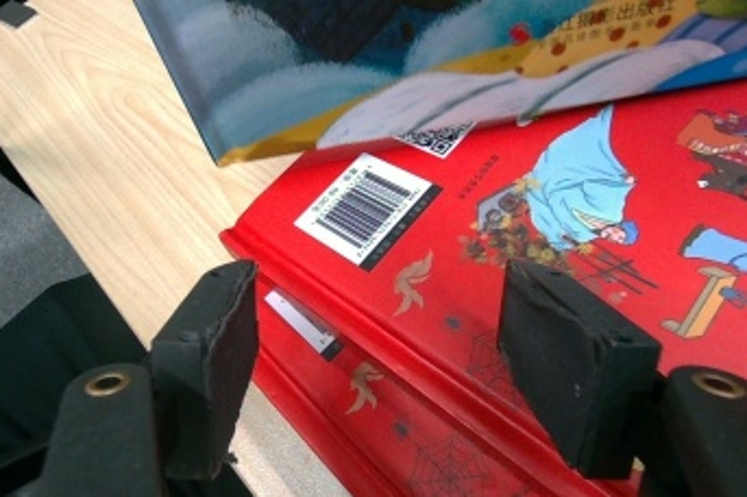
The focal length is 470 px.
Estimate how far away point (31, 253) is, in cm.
110.0
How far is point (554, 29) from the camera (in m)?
0.123
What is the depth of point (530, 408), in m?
0.093
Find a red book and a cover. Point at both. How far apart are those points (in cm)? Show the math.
Red book: pixel (634, 190), depth ≈ 12.1 cm
Cover: pixel (303, 75), depth ≈ 13.0 cm
Difference across the image ≈ 9.2 cm
Depth difference = 13.0 - 12.1 = 0.9 cm
Total distance = √(difference across the image² + depth difference²) = √(9.2² + 0.9²) = 9.2 cm
